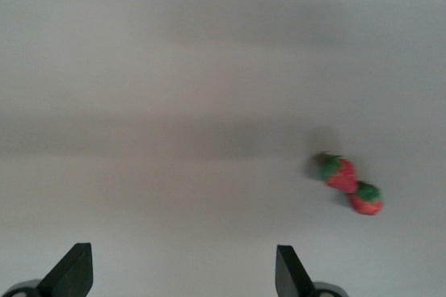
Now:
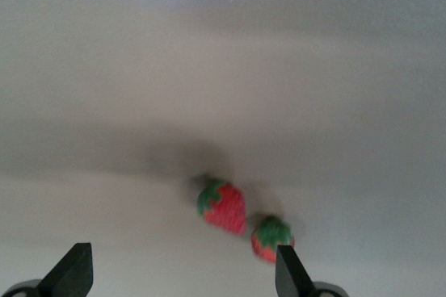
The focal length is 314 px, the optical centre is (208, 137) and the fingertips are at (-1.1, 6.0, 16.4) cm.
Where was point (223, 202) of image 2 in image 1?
[345, 168]
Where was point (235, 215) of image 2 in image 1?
[352, 177]
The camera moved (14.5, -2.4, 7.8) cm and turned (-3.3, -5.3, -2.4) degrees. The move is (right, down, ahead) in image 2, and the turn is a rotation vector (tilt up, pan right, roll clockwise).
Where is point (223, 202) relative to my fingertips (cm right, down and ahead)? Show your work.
Same point in image 1: (345, 168)
Lens distortion: small
With the camera's turn undone = (345, 168) rotated by (3.3, 5.3, 2.4) degrees = (379, 157)
Disparity in x = 379 - 223 = 156 px
Pixels from centre = 379 - 208 = 171 px
Depth = (focal length × move right - pixels from centre × move ahead) / disparity = (314 × 14.5 - 171 × 7.8) / 156 = (4553 - 1333.8) / 156 = 3219.2 / 156 = 20.6 cm
Right of the camera = (x - centre x) × depth / focal length = (223 - 208) × 20.6 / 314 = 1.0 cm
Down from the camera = (y - centre y) × depth / focal length = (202 - 137) × 20.6 / 314 = 4.3 cm
Offset = (right, down, depth) - fingertips = (1.0, 4.3, 20.6) - (-1.1, 6.0, 16.4) = (2.1, -1.7, 4.2) cm
Would closing now pinch that exact spot? no
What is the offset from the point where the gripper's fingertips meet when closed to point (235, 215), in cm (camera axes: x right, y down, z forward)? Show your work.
Same point in image 1: (352, 177)
Lens distortion: small
With the camera's turn undone = (352, 177) rotated by (3.3, 5.3, 2.4) degrees = (386, 167)
Disparity in x = 386 - 235 = 151 px
Pixels from centre = 386 - 208 = 178 px
Depth = (focal length × move right - pixels from centre × move ahead) / disparity = (314 × 14.5 - 178 × 7.8) / 151 = (4553 - 1388.4) / 151 = 3164.6 / 151 = 21.0 cm
Right of the camera = (x - centre x) × depth / focal length = (235 - 208) × 21.0 / 314 = 1.8 cm
Down from the camera = (y - centre y) × depth / focal length = (215 - 137) × 21.0 / 314 = 5.2 cm
Offset = (right, down, depth) - fingertips = (1.8, 5.2, 21.0) - (-1.1, 6.0, 16.4) = (2.9, -0.8, 4.6) cm
Would closing now pinch that exact spot? no
